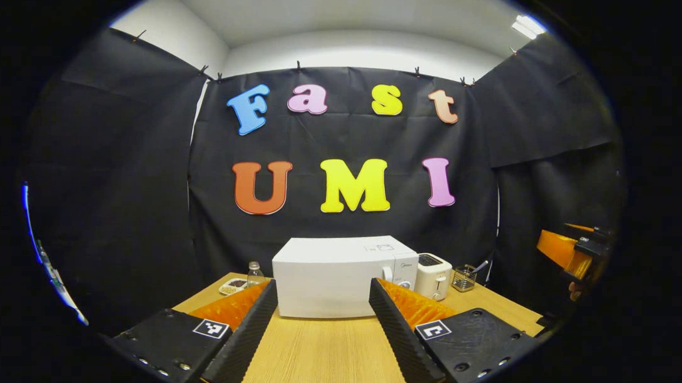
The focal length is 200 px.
<question>Compute the depth of the white microwave at pixel (338,275) in camera coordinates. (in cm) Don't use digits.</question>
<answer>Forty-seven centimetres</answer>
<question>Between the bottle at pixel (254,272) and pixel (340,116), what's closest to the camera?</question>
<answer>The bottle at pixel (254,272)</answer>
<question>Distance of the white toaster at pixel (433,275) from the lens, in cm? Don't use digits.</question>
<answer>Fifty-three centimetres</answer>
<question>Report the depth value at pixel (298,45). (in cm) Don't use digits.</question>
<answer>One hundred seventeen centimetres</answer>
<question>Camera-to-pixel (267,205) range, in cm? Don't use digits.</question>
<answer>Ninety-one centimetres</answer>
<question>Which is at less depth: pixel (375,251) or pixel (474,164)?</question>
<answer>Pixel (375,251)</answer>
<question>Estimate the camera's range to pixel (373,190). (in cm) Don't use digits.</question>
<answer>Ninety-eight centimetres</answer>
